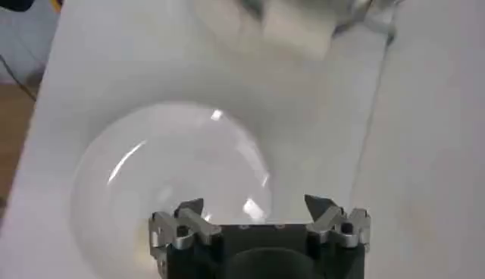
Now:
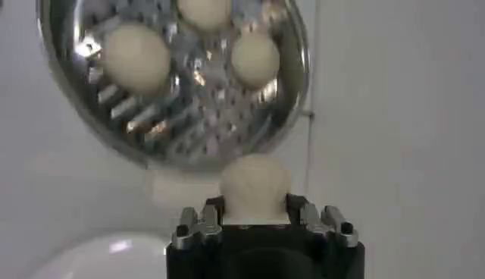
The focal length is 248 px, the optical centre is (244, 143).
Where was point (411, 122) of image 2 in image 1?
out of view
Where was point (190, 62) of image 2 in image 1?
out of view
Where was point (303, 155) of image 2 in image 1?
[371, 87]
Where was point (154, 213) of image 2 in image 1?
[223, 105]
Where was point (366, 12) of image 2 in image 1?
out of view
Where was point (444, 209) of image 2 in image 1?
out of view
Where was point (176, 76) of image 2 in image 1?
out of view
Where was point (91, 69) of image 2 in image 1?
out of view
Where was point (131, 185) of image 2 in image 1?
[206, 72]
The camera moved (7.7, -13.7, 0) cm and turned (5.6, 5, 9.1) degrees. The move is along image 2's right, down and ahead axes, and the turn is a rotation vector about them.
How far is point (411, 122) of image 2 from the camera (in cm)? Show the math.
Match in image 1: out of view, so can't triangulate
Estimated depth: about 75.1 cm
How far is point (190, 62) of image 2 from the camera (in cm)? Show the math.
Match in image 1: out of view, so can't triangulate
Estimated depth: about 33.9 cm
